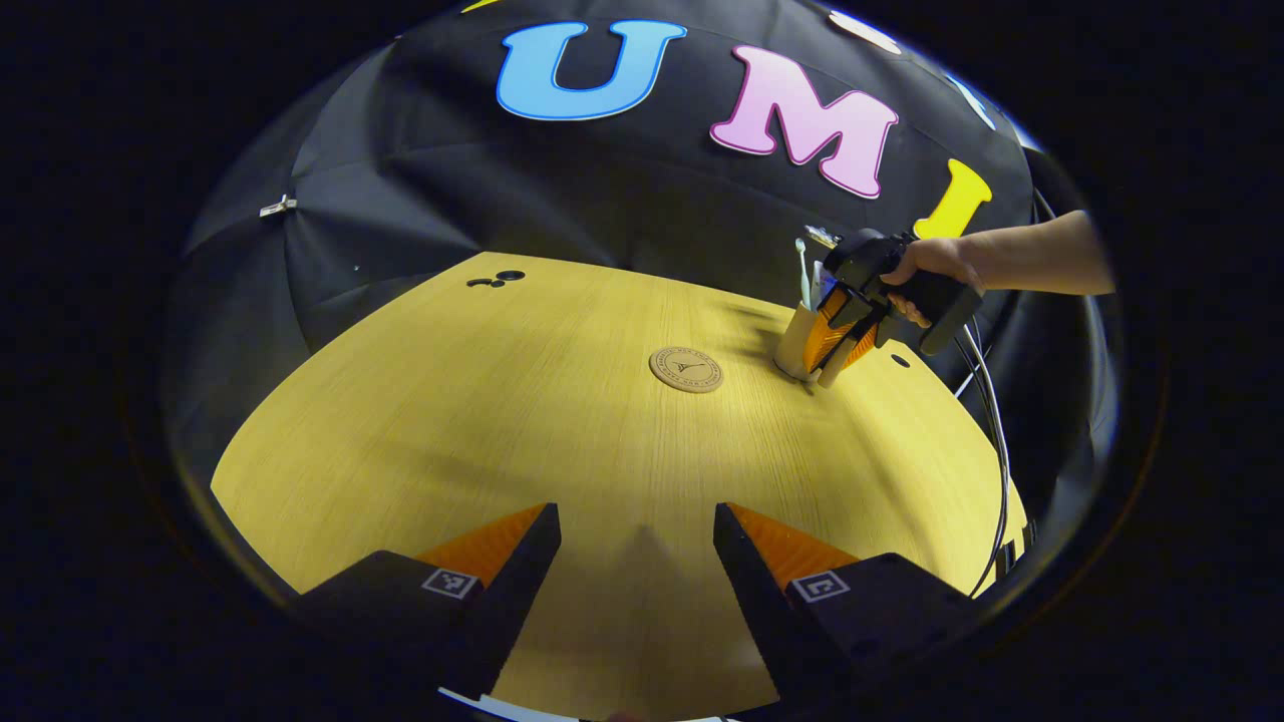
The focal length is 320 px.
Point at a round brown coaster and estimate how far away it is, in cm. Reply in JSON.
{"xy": [684, 367], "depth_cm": 36.9}
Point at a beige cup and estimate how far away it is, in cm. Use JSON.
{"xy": [790, 344], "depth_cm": 39.1}
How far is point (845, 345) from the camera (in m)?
0.319
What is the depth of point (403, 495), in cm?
16.4
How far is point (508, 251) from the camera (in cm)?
59.3
